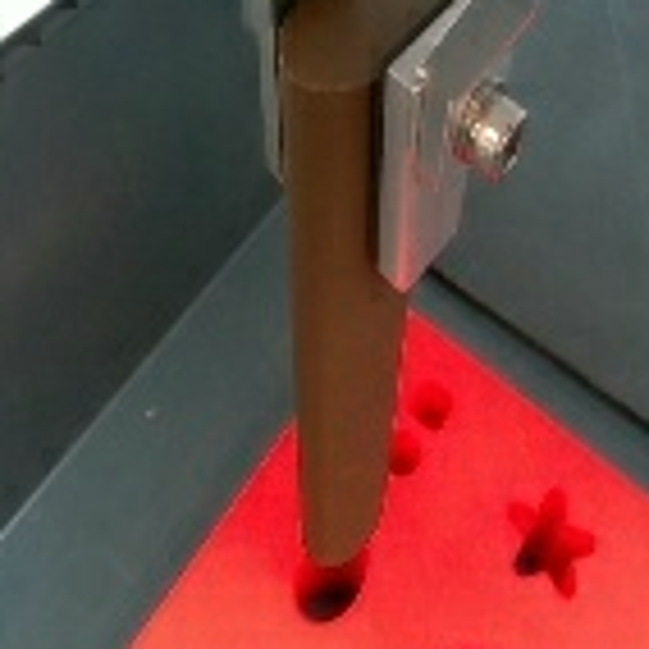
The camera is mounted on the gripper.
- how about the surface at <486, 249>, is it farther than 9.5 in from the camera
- Yes
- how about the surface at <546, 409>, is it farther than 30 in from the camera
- No
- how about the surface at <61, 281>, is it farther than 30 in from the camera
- No
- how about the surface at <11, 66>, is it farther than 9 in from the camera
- Yes
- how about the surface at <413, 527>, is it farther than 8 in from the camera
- Yes
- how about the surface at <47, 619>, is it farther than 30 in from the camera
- No
